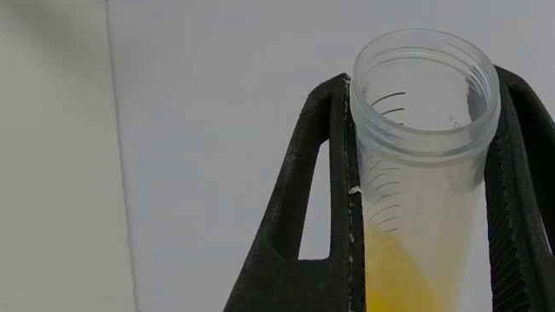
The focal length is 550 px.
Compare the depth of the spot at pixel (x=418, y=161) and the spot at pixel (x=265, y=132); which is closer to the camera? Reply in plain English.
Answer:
Looking at the spot at pixel (x=418, y=161) and the spot at pixel (x=265, y=132), the camera sits closer to the spot at pixel (x=418, y=161).
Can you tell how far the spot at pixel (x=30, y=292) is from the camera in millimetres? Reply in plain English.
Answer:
The z-distance from the camera to the spot at pixel (x=30, y=292) is 299 millimeters.
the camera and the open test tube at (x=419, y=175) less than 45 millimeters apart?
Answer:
No.
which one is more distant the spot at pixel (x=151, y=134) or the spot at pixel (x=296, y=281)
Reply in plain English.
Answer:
Comparing how far the spot at pixel (x=151, y=134) and the spot at pixel (x=296, y=281) are from the camera, the farther is the spot at pixel (x=151, y=134).
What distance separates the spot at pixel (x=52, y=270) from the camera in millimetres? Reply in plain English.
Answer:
The depth of the spot at pixel (x=52, y=270) is 315 millimeters.
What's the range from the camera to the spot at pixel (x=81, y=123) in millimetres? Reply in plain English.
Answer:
From where the picture was taken, the spot at pixel (x=81, y=123) is about 372 millimeters away.
